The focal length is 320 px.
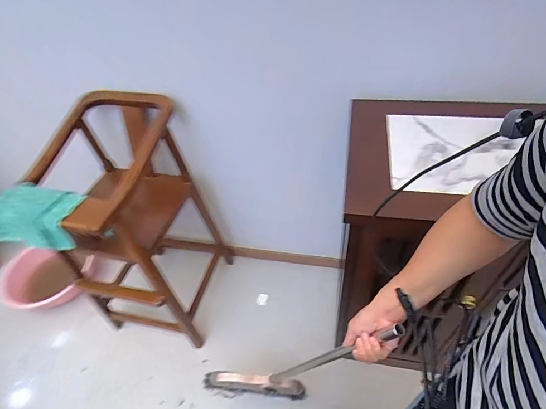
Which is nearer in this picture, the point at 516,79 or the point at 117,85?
the point at 516,79

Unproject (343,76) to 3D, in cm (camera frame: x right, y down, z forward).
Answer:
(15.4, -27.8, 69.0)

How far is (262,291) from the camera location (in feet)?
4.535

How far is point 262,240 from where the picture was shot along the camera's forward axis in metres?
1.424

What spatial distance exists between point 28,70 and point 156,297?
0.880 m

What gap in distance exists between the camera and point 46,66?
107.5cm

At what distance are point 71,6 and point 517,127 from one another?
1.063m

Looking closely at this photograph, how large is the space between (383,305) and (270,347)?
92.6 cm

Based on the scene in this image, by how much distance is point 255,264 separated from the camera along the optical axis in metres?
1.475

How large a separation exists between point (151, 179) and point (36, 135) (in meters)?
0.518

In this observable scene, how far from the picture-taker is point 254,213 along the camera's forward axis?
129.2 centimetres

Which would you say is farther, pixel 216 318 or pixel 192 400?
pixel 216 318

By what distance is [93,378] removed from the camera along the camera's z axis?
120.9cm

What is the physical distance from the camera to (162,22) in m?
0.737

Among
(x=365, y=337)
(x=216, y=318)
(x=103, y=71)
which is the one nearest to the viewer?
(x=365, y=337)

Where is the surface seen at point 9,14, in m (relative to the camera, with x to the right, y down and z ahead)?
(-0.779, -0.562, 0.972)

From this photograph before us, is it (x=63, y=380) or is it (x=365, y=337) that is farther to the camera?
(x=63, y=380)

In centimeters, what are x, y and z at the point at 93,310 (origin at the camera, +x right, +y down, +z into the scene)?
(-78.9, 46.9, 143.3)

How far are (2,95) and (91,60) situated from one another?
0.449 metres

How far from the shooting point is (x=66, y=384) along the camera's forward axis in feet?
3.960

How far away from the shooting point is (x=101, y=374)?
1218mm

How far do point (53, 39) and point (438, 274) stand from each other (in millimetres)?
1209

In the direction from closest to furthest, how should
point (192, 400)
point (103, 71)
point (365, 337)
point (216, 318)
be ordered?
point (365, 337)
point (103, 71)
point (192, 400)
point (216, 318)
